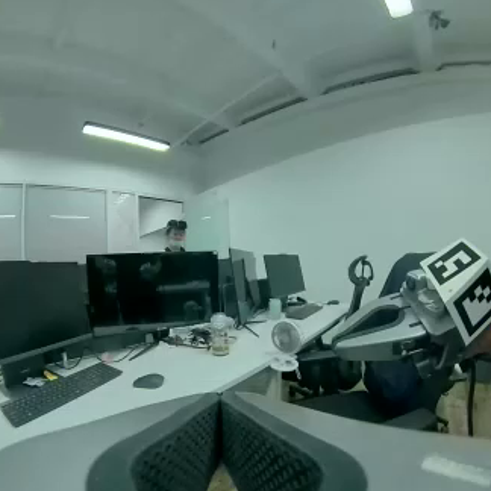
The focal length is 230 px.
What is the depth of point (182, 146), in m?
4.06
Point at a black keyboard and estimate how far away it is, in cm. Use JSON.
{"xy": [56, 393], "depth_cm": 59.2}
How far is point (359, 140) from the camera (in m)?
2.41
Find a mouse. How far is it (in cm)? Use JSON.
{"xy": [153, 379], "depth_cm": 73.5}
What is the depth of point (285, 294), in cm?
169.0
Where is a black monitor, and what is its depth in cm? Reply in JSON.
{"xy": [137, 291], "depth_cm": 99.0}
